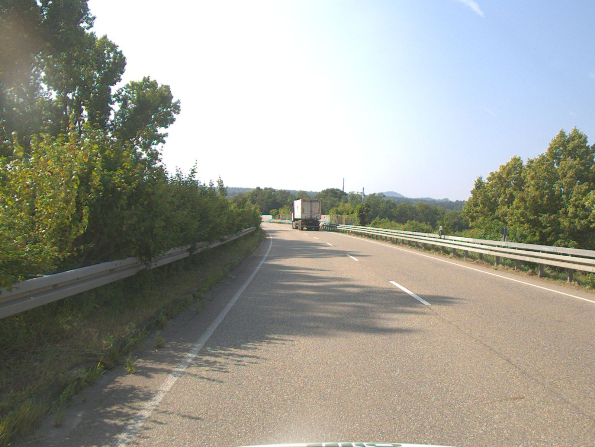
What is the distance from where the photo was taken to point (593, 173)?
139 ft

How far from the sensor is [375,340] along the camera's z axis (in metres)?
7.66

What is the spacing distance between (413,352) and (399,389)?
5.43 feet

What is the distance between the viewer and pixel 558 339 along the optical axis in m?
7.79

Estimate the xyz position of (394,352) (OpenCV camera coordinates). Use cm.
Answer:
(113, 143, 696)

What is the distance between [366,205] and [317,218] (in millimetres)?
7302

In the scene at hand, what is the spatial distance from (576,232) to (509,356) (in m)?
38.1

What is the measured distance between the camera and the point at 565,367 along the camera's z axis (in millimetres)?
6274

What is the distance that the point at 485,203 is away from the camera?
58.1 meters

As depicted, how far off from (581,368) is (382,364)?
212 centimetres

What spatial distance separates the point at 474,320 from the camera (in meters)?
9.34

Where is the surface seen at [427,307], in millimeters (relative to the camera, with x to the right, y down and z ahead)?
(2336, 1437, 10682)

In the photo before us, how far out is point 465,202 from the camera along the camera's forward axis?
60292mm

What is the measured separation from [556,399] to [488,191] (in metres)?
58.9

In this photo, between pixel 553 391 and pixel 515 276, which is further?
pixel 515 276

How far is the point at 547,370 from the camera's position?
20.1ft

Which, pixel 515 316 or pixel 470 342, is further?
pixel 515 316

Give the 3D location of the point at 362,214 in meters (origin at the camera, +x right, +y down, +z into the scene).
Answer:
(8.29, -1.17, 76.20)

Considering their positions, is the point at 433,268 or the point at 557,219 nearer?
the point at 433,268

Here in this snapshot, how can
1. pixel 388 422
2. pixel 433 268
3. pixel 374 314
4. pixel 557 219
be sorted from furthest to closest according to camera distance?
pixel 557 219 → pixel 433 268 → pixel 374 314 → pixel 388 422

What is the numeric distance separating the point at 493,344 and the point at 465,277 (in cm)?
951

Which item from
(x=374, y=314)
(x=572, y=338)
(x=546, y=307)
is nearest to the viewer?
(x=572, y=338)

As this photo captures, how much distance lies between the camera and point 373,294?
40.9 ft
